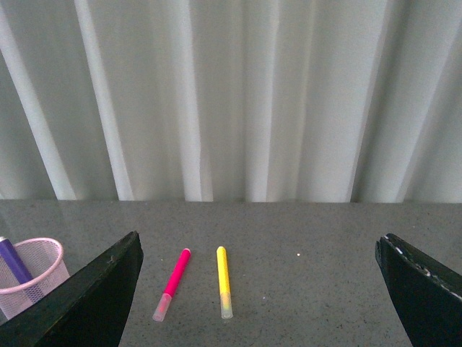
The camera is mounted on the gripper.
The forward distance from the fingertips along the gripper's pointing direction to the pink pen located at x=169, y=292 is 0.204 m.
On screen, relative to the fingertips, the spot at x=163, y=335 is lower.
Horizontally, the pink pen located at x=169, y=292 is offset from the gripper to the left.
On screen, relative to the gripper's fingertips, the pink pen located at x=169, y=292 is lower.
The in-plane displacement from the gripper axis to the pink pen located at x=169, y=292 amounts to 0.100 m left and 0.289 m down.
